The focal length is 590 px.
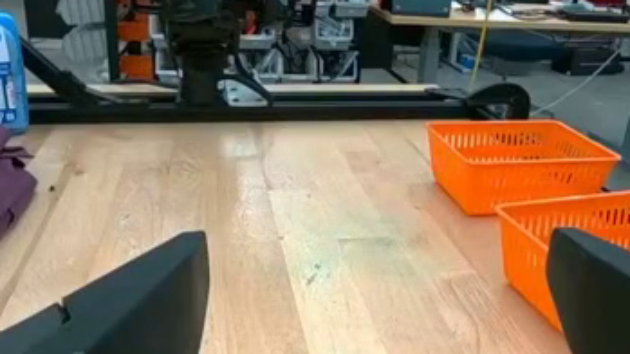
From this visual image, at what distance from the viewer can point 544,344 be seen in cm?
37.0

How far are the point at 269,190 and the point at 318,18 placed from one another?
78.67 inches

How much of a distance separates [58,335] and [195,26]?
65.9 cm

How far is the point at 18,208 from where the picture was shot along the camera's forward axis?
483mm

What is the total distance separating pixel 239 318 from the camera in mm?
380

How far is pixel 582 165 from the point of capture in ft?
1.700

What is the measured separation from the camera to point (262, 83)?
84.7 cm

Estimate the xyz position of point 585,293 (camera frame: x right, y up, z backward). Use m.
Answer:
(0.043, -0.019, -0.093)

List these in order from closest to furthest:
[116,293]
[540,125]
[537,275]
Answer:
1. [116,293]
2. [537,275]
3. [540,125]

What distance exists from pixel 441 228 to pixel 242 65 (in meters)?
0.398

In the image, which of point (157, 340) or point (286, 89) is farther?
point (286, 89)

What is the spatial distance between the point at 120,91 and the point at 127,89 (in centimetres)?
1.1

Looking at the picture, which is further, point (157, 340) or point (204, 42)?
point (204, 42)

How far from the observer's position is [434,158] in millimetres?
585

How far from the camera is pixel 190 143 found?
66.6 centimetres

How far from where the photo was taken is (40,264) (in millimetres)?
426

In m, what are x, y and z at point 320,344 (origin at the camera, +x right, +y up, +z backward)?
(0.003, -0.102, -0.361)

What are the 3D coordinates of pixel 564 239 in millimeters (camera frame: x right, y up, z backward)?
(43, -11, -101)

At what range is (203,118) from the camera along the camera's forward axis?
29.02 inches

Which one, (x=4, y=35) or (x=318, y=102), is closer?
(x=4, y=35)

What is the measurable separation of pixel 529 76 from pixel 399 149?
3954 millimetres

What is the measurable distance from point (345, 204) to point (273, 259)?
4.49 inches

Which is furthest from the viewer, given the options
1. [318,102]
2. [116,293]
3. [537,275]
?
[318,102]
